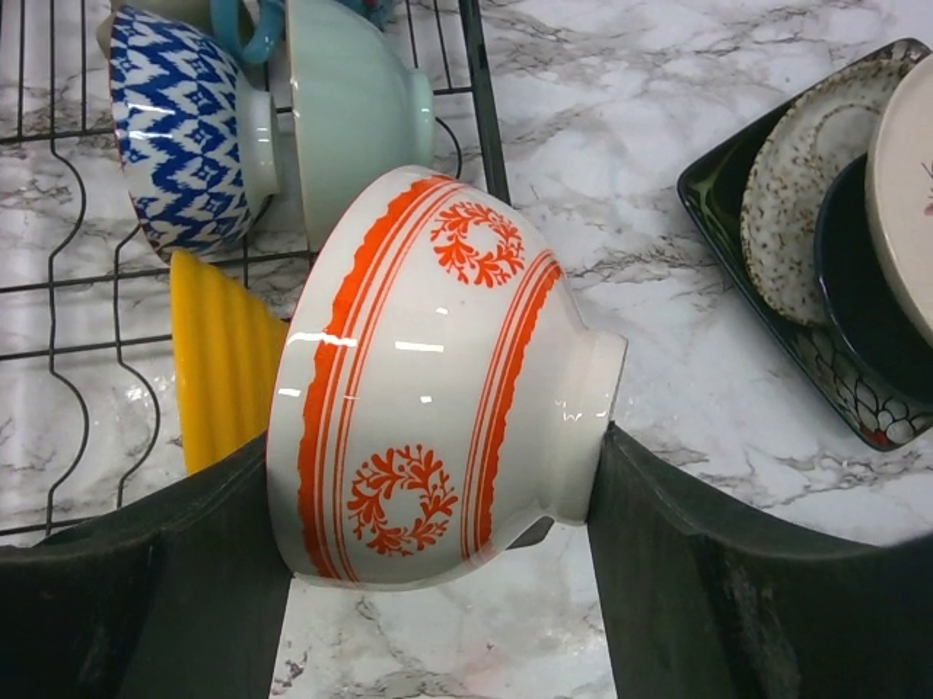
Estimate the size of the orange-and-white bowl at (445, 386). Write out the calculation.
Actual size ≈ 8.8 cm
Opposite edges: (395, 588), (493, 198)
Size in the image = √((493 - 395)² + (588 - 198)²) = 402 px
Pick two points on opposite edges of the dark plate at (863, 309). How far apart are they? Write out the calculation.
Actual size ≈ 11.0 cm
Opposite edges: (831, 188), (901, 392)
Size in the image = √((901 - 831)² + (392 - 188)²) = 216 px
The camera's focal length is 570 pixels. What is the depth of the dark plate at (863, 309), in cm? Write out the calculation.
Depth = focal length × actual size / size in the image = 570 × 11.0 / 216 = 29.0 cm
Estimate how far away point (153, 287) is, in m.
0.33
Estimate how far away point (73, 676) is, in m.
0.06
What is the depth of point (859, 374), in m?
0.31
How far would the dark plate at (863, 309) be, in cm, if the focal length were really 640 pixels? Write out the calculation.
Depth = focal length × actual size / size in the image = 640 × 11.0 / 216 = 32.6 cm
